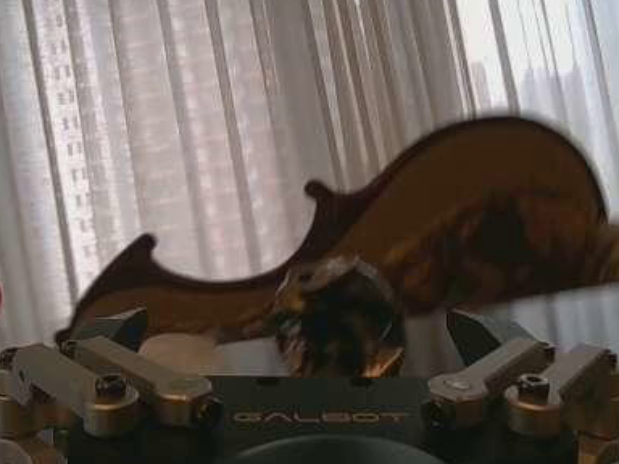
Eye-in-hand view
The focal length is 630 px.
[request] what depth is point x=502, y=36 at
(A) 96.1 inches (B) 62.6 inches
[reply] (A)
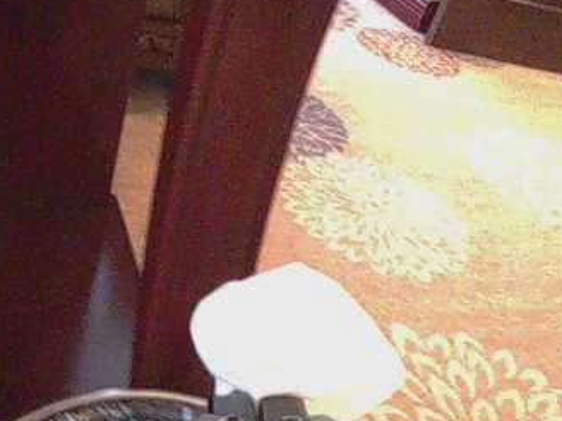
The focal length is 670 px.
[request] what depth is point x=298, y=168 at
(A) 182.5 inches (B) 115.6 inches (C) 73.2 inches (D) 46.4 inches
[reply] (D)
